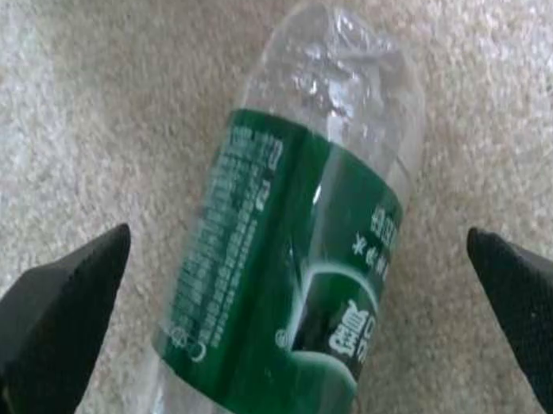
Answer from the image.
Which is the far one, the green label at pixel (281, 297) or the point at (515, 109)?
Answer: point at (515, 109)
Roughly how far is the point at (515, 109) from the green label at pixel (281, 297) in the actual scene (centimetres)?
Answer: 11.3
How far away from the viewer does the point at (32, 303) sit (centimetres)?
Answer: 8.0
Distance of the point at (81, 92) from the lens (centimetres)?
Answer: 17.9
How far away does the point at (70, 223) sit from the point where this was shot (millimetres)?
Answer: 165
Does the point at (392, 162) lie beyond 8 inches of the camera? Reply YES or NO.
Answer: NO
